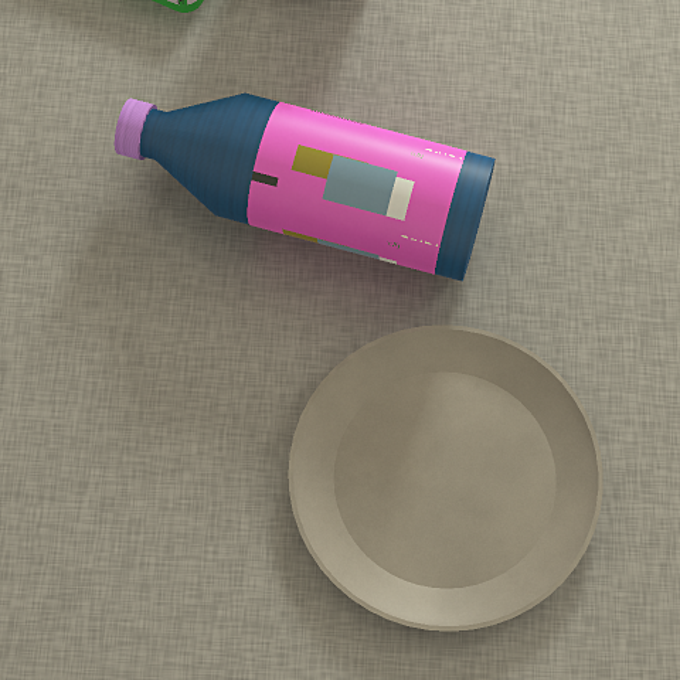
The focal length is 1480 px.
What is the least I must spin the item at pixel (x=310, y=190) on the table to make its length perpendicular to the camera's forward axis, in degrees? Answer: 16
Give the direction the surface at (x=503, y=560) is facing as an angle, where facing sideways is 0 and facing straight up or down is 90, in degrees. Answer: 90
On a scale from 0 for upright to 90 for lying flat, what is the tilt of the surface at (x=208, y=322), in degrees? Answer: 90
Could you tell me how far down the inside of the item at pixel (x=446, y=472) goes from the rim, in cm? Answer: 1.0
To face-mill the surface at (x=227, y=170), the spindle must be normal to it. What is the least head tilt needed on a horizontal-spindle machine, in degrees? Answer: 50
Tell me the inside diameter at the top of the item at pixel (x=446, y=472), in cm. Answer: 15.4
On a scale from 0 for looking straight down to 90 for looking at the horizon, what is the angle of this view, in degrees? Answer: 20
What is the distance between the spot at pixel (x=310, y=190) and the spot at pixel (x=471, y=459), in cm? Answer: 15.9
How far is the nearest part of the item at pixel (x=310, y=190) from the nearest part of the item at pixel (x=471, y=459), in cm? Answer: 2.3
